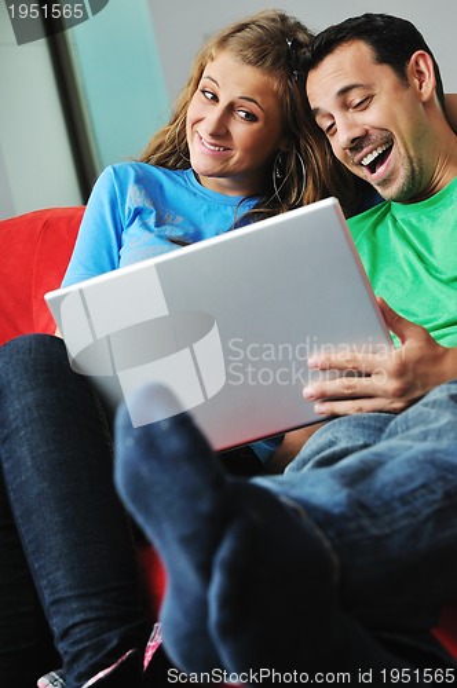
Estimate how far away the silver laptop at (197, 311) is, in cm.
106.3
